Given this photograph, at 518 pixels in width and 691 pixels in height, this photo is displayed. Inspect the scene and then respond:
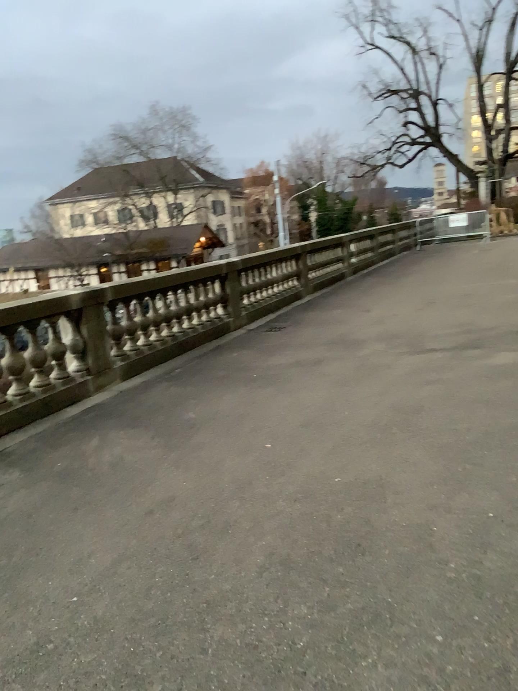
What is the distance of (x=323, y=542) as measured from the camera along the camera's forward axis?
261cm

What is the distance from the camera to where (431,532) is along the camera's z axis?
2.58 m

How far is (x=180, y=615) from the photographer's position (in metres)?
2.22

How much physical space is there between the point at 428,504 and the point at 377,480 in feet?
1.22

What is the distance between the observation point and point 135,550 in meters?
2.73

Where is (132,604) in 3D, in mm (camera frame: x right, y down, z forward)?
(-512, 1088, 2328)

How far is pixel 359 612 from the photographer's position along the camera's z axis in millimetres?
2115

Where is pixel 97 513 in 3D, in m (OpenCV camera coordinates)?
(-0.90, 0.98, 3.18)

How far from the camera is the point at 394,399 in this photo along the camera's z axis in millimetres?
4512

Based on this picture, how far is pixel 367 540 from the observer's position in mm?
2582

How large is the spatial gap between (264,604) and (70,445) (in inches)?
107

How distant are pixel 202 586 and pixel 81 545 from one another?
2.60 ft

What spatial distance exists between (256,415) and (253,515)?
163 centimetres

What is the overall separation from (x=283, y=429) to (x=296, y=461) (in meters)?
0.62

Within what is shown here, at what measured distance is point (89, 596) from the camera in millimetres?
2422

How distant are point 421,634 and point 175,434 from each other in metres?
2.68

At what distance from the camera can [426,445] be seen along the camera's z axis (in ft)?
11.5

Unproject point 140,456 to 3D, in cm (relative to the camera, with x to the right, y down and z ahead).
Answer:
(-82, 83, 399)
